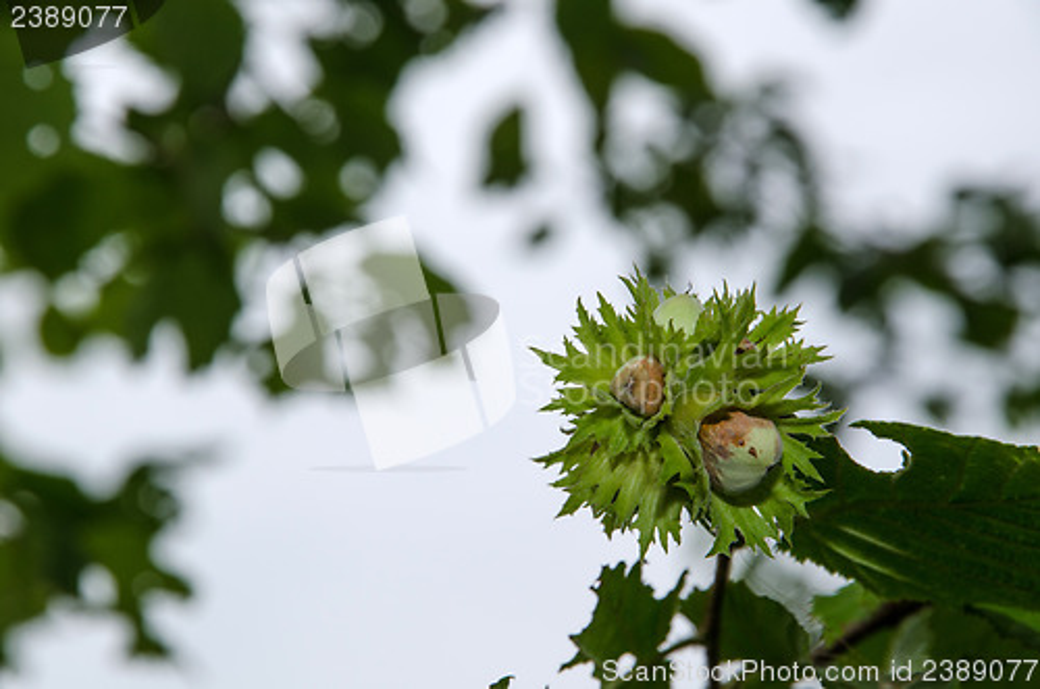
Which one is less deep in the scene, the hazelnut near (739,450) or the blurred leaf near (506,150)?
hazelnut
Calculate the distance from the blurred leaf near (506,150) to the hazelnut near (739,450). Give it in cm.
89.4
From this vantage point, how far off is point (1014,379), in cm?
156.0
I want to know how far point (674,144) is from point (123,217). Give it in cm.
62.8
